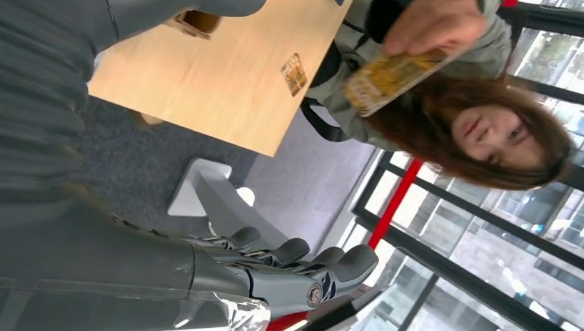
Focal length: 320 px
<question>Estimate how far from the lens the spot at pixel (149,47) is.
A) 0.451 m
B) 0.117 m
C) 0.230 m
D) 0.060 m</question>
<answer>A</answer>
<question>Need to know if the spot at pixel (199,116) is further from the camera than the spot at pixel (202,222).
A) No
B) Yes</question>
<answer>A</answer>
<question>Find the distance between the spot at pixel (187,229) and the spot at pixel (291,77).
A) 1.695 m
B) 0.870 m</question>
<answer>A</answer>
